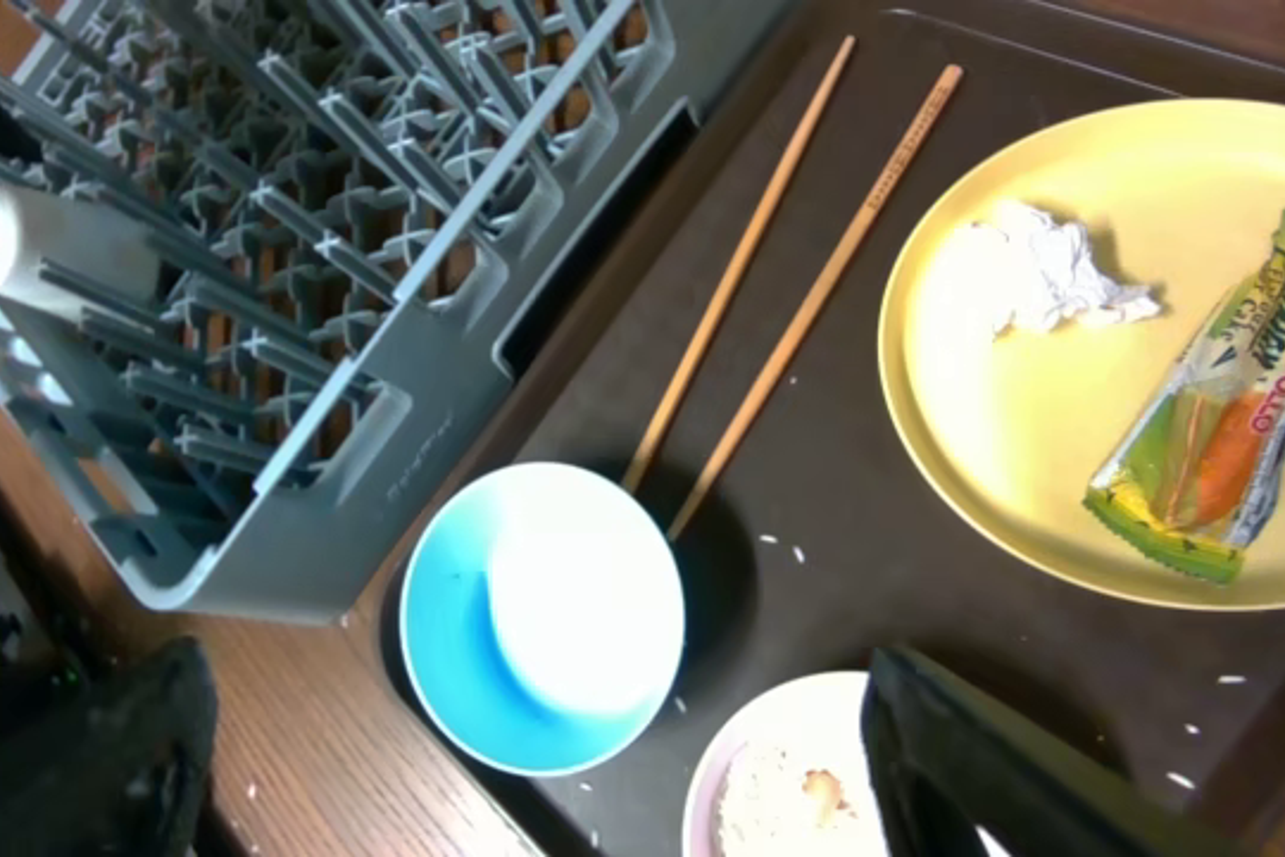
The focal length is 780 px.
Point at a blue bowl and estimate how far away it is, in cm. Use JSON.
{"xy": [543, 593], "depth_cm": 34.5}
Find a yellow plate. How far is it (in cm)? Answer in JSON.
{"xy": [1171, 170], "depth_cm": 28.1}
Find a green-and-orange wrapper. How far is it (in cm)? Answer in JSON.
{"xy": [1188, 479], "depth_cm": 25.7}
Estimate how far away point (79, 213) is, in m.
0.436
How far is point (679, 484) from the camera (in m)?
0.339
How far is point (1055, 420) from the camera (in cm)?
28.7
